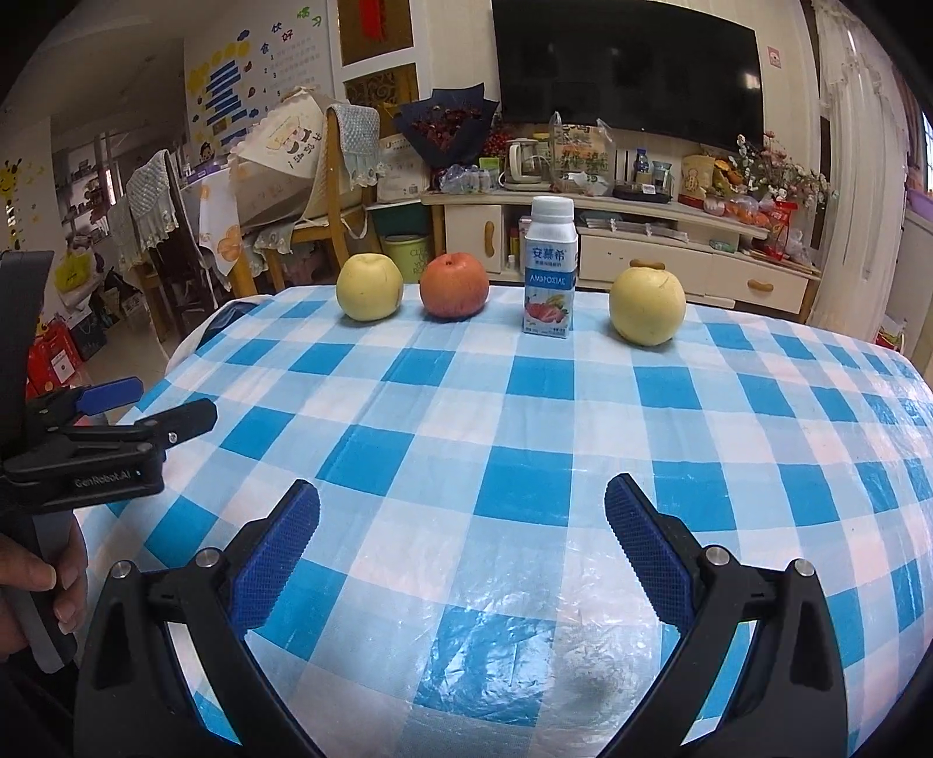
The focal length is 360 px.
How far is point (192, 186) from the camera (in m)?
0.965
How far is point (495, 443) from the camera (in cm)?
24.3
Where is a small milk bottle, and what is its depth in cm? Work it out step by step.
Location: (550, 267)
Edges: (523, 266), (577, 266)
Size in the image = 577 - 523 = 54 px
Physical size ≈ 5.0 cm
Distance from the camera = focal length × physical size / size in the image = 360 × 5.0 / 54 = 33.3 cm
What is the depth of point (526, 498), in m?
0.203
